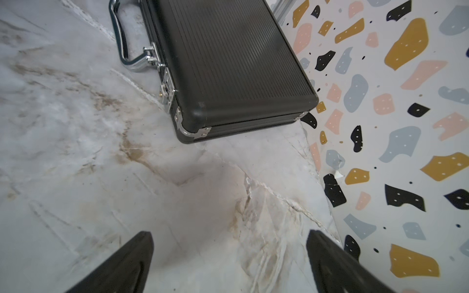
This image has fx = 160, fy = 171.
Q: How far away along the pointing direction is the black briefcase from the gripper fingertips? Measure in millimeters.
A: 117
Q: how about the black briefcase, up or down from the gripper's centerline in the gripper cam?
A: up
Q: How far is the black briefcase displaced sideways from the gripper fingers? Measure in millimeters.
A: 5 right
